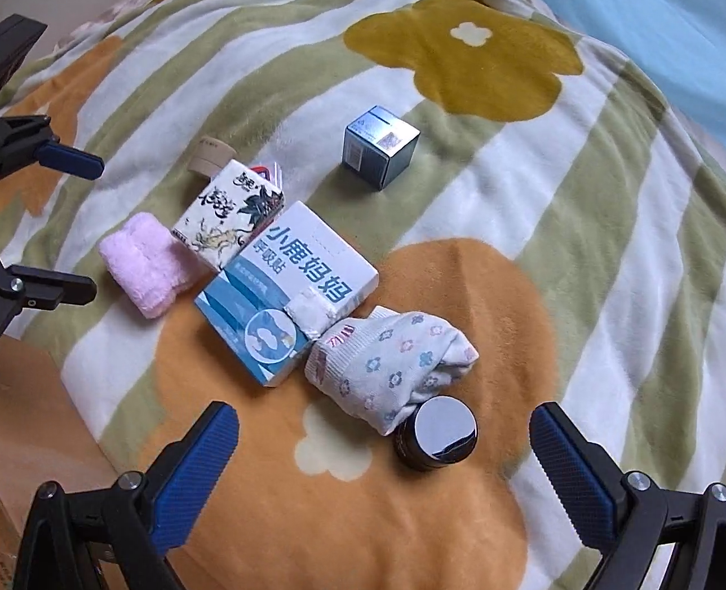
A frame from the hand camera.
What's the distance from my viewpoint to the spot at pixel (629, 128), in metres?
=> 0.256 metres
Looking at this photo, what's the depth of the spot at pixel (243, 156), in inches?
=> 10.0 inches
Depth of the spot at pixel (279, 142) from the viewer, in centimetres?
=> 25.1 centimetres
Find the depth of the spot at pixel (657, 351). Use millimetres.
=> 174 millimetres
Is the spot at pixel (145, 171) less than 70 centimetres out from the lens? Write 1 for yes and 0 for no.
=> 1
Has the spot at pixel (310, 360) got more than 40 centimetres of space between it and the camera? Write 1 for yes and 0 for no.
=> 0
